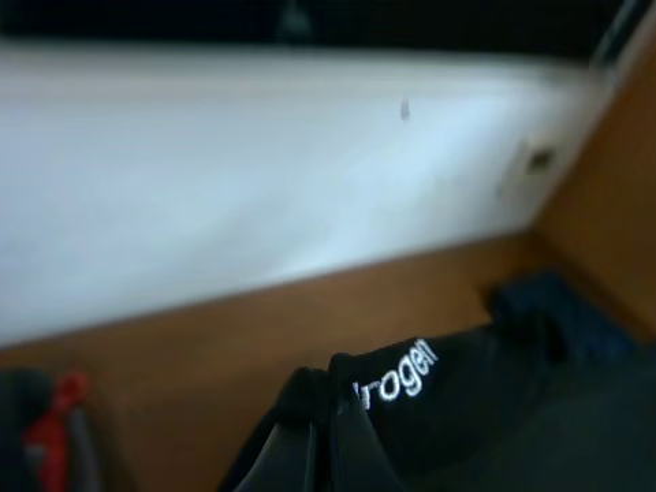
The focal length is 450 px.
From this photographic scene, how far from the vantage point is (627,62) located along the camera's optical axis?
2.946ft

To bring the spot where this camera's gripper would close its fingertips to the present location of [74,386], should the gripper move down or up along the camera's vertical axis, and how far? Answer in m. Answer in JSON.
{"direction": "down", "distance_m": 0.141}

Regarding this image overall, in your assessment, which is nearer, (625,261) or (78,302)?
(78,302)

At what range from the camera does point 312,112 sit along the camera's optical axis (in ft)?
1.982

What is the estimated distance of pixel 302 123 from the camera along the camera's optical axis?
1.995ft

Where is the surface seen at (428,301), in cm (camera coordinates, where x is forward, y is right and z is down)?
(86.6, 19.5, 10.8)

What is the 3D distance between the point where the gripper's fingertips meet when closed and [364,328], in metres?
0.696

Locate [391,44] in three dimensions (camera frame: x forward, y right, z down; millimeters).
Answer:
(643, 92, -293)

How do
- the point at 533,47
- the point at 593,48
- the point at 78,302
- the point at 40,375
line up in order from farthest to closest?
the point at 593,48, the point at 533,47, the point at 78,302, the point at 40,375

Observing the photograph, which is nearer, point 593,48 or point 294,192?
point 294,192

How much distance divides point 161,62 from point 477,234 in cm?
79.4

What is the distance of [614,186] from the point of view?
97.2cm

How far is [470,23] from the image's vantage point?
0.690 metres

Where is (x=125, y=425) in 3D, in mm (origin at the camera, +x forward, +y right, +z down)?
(569, -262, 232)

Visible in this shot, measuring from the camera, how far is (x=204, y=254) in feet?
2.215

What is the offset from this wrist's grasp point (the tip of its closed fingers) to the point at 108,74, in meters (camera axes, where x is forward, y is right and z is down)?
(0.361, -0.226, -0.211)

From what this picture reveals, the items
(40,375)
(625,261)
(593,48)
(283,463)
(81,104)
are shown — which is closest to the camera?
(283,463)

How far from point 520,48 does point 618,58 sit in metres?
0.286

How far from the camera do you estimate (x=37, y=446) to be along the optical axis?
1.545 feet

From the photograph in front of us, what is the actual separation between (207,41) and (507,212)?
0.795 metres

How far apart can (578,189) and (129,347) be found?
1008 millimetres

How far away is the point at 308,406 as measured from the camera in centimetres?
8.0

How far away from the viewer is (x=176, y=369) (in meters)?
0.644

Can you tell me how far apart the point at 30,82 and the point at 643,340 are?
1117 millimetres

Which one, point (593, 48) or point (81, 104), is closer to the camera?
point (81, 104)

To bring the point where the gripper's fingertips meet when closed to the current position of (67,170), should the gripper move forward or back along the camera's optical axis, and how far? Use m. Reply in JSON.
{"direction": "forward", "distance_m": 0.400}

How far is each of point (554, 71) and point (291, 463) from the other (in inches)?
37.50
